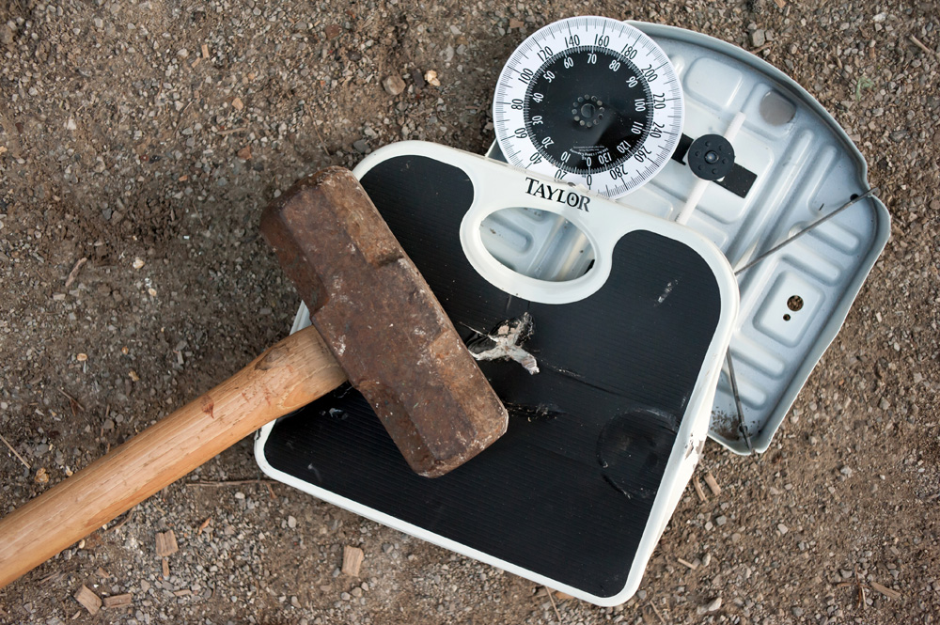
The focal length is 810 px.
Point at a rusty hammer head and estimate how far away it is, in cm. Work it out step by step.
Position in the image: (383, 322)
Opposite edges: (295, 184), (467, 458)
Size in pixels = √((467 - 295)² + (458 - 184)²) = 324 px
Actual size ≈ 16.3 cm
Distance from the camera = focal length × actual size / size in pixels = 810 × 16.3 / 324 = 40.8 cm
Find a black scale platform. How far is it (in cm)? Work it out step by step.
Position in the image: (554, 412)
Opposite edges: (275, 468), (708, 344)
Size in pixels = √((708 - 275)² + (468 - 344)²) = 450 px
Actual size ≈ 25.8 cm
Distance from the camera = focal length × actual size / size in pixels = 810 × 25.8 / 450 = 46.4 cm
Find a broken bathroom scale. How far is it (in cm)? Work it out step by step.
Position in the image: (607, 294)
Opposite edges: (424, 539), (776, 73)
Size in pixels = √((776 - 424)² + (539 - 73)²) = 584 px
Actual size ≈ 34.3 cm
Distance from the camera = focal length × actual size / size in pixels = 810 × 34.3 / 584 = 47.6 cm
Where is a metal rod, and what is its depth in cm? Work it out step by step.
Position in the image: (807, 228)
Opposite edges: (734, 273), (877, 187)
Size in pixels = √((877 - 734)² + (273 - 187)²) = 167 px
Actual size ≈ 10.3 cm
Distance from the camera = focal length × actual size / size in pixels = 810 × 10.3 / 167 = 50.0 cm
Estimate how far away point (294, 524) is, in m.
0.548
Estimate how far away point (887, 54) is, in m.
0.549
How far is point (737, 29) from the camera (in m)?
0.546
